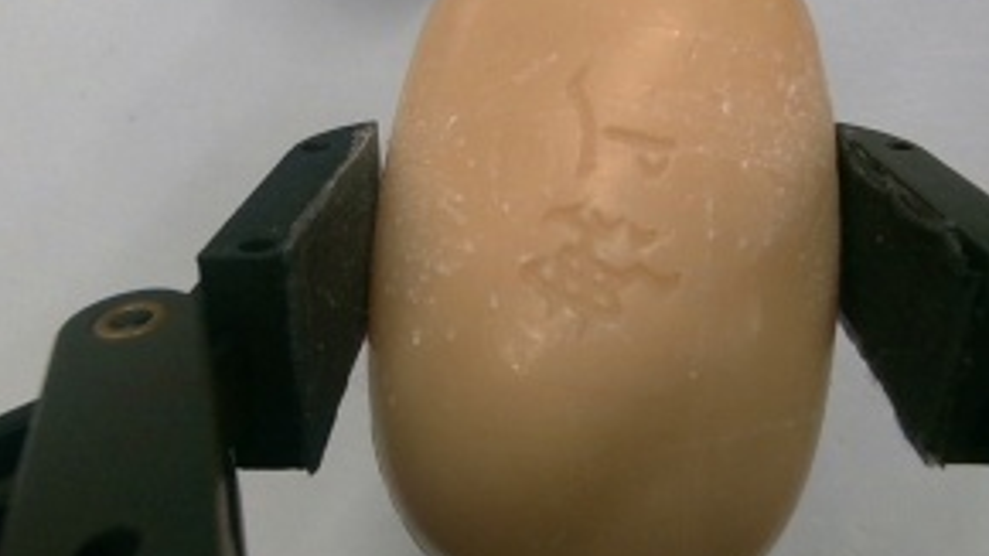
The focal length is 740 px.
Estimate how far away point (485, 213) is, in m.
0.084
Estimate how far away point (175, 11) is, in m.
0.210
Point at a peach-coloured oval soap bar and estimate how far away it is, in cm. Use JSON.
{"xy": [605, 271], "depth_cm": 7.9}
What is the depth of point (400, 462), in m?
0.086
